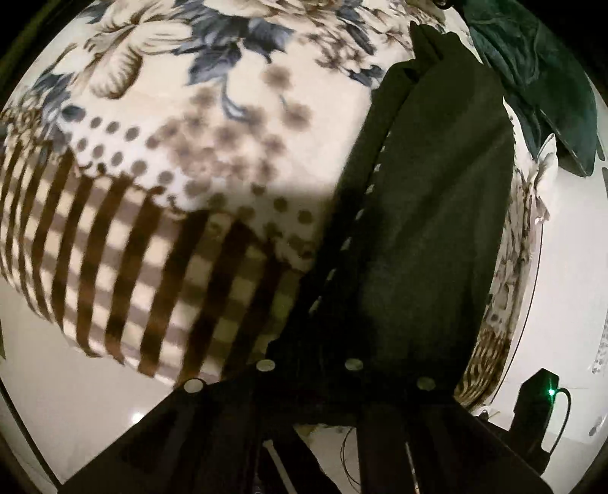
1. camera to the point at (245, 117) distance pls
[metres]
0.097
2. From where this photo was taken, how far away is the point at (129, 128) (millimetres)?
75
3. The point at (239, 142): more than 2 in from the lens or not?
Yes.
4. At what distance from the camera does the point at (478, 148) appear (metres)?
0.159
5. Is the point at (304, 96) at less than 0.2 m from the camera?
Yes.
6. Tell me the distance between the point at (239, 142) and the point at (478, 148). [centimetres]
21.0
